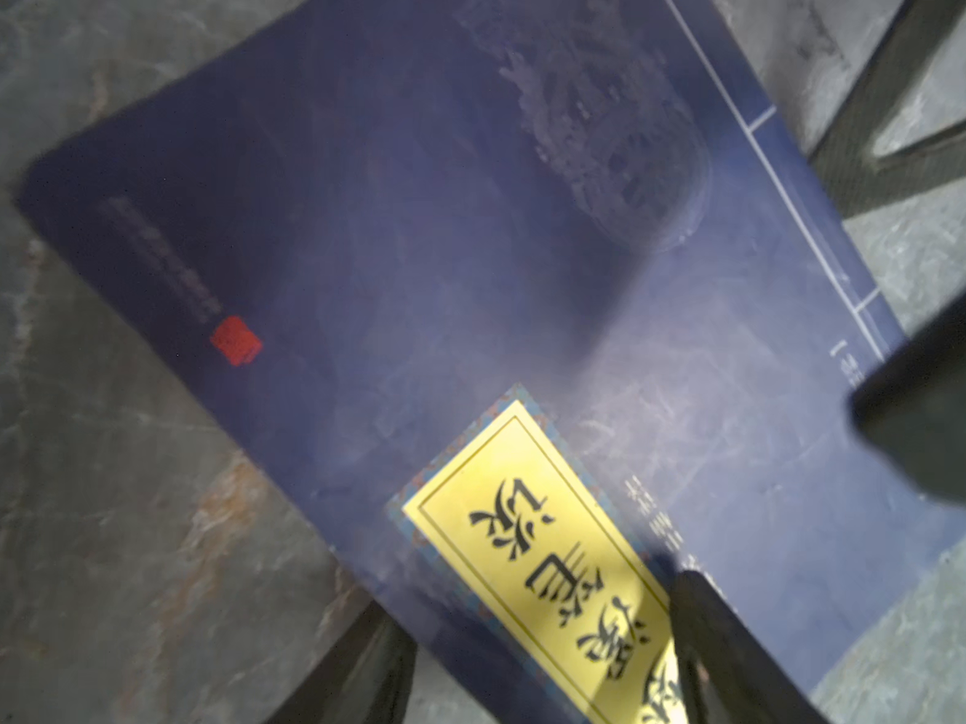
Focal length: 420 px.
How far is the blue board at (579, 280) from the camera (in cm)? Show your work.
Actual size ≈ 12.9 cm
Opposite edges: (314, 525), (771, 105)
Apparent size = sqrt((771 - 314)^2 + (525 - 105)^2) = 621 px
Depth = focal length * actual size / apparent size = 420 * 12.9 / 621 = 8.7 cm
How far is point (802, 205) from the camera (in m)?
0.10
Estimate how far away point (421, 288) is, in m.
0.08
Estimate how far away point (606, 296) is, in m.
0.09
